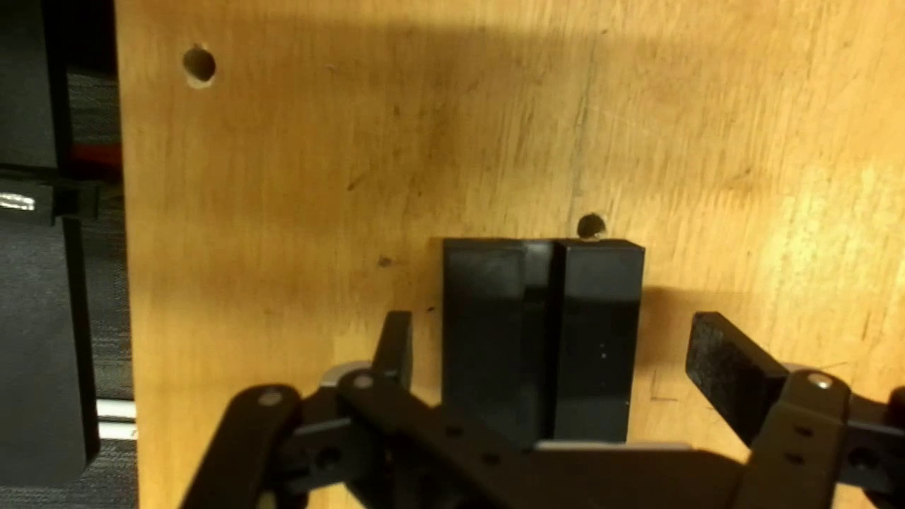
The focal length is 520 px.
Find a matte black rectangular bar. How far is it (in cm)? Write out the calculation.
Location: (604, 264)
Edges: (559, 338), (635, 341)
Span in the image = sqrt((635 - 559)**2 + (341 - 338)**2) = 76 px
Physical span ~ 2.5 cm
Distance from the camera = focal length * physical span / span in the image = 520 * 2.5 / 76 = 17.1 cm
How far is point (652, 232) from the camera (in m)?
0.177
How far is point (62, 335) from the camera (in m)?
0.288
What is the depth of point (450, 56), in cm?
16.0
